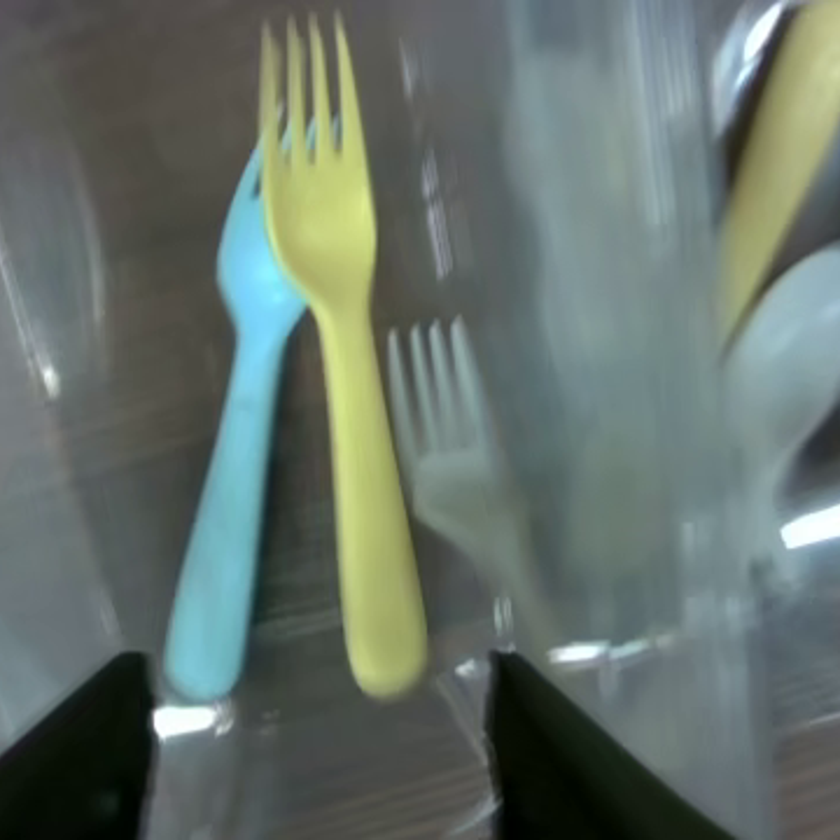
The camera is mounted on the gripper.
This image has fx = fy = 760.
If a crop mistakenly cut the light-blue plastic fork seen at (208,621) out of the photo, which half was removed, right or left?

left

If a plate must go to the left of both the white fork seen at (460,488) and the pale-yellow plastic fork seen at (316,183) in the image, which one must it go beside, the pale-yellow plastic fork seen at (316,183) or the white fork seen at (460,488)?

the pale-yellow plastic fork

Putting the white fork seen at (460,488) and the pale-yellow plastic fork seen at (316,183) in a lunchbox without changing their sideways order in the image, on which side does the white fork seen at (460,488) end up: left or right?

right

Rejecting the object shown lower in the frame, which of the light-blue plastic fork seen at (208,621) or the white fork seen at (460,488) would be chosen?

the white fork

